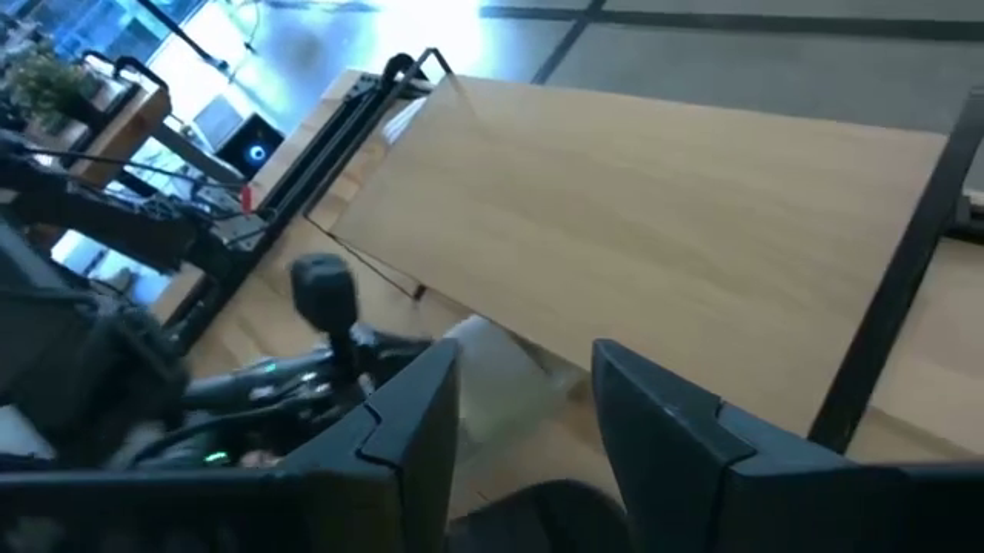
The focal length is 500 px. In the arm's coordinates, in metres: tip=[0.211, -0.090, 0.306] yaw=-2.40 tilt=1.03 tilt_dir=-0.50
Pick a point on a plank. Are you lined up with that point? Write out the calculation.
Plank: at (671, 228)
Going straight down, the gripper lands at: (679, 487)
Gap right in the picture ≈ 0.024 m
Gap up in the picture ≈ 0.140 m
Picture right, in the arm's axes = (cos(yaw), sin(yaw)) = (cos(-2.40), sin(-2.40)) = (-0.737, -0.675)
Picture up, in the arm's axes = (-sin(yaw), cos(yaw)) = (0.675, -0.737)
Move = gap right · picture right + gap up · picture up = 0.024 · (-0.737, -0.675) + 0.140 · (0.675, -0.737) = (0.077, -0.119) m
Target = tip + move = (0.211, -0.090) + (0.077, -0.119) = (0.288, -0.209) m
Length of the move = √(0.077² + (-0.119)²) = 0.142 m
Lined up (within 0.02 m)? 0.142 ≥ 0.02, so no
